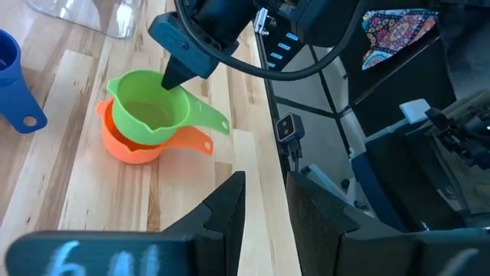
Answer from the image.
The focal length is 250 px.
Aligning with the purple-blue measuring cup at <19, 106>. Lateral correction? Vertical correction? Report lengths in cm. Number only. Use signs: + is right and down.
(-24.8, +0.0)
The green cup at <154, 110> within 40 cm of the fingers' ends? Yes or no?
Yes
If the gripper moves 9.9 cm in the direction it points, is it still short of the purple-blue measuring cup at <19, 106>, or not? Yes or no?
Yes
